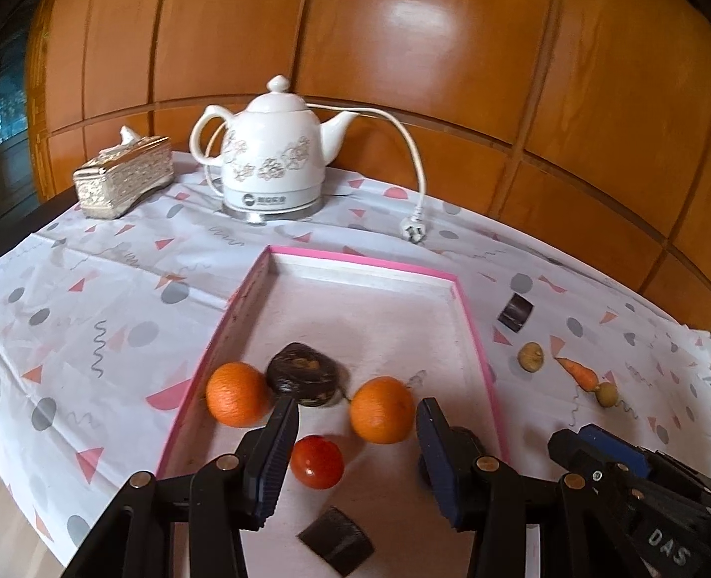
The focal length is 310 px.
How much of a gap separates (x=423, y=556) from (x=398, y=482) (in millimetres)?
50

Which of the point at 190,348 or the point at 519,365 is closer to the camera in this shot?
the point at 190,348

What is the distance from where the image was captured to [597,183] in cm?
37.5

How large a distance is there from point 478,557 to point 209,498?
0.209ft

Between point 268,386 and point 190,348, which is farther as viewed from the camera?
point 190,348

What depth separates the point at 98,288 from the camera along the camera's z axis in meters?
0.244

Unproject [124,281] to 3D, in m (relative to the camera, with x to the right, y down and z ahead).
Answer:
(-0.245, -0.015, 0.257)

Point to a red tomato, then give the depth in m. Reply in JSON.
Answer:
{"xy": [317, 461], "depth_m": 0.134}

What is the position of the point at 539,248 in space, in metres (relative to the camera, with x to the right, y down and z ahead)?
(0.314, -0.077, 0.453)

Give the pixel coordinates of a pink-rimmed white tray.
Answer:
(475, 325)

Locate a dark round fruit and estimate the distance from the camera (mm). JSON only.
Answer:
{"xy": [304, 373], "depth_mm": 174}

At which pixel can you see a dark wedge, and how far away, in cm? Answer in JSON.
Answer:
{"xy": [337, 540], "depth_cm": 9.8}

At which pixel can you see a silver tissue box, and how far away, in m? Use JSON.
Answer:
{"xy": [122, 175], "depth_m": 0.356}

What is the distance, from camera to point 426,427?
0.322ft

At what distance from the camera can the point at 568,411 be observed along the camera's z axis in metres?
0.216

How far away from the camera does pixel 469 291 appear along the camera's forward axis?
322 millimetres

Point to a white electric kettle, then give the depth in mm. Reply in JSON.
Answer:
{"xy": [272, 150], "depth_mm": 335}

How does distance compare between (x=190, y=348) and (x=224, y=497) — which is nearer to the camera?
(x=224, y=497)

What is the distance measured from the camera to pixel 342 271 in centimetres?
29.2

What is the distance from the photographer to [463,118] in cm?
40.4

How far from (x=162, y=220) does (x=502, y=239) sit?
1.728ft

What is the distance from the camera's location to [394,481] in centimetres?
15.1

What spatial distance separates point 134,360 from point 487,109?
538 millimetres
